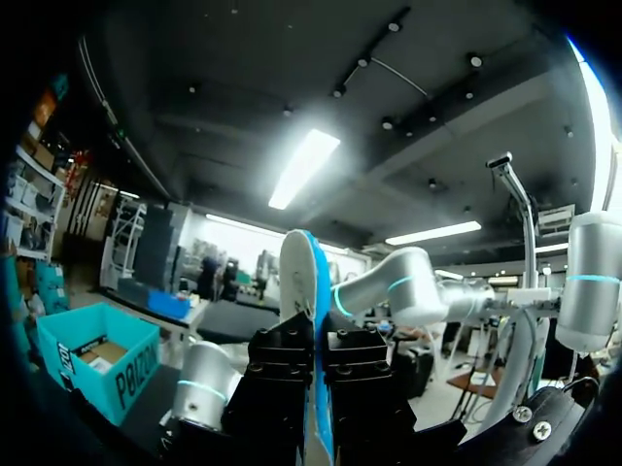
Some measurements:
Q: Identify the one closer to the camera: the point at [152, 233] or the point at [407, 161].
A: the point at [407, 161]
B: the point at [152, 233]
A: B
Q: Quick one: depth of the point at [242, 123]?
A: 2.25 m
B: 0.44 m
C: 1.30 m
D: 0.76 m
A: A
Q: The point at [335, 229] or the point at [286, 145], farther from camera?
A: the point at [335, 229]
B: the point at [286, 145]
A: A
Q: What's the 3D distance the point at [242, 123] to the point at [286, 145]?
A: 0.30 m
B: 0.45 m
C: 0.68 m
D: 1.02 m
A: C
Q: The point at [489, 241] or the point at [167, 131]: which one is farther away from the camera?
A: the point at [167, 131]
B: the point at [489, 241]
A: B
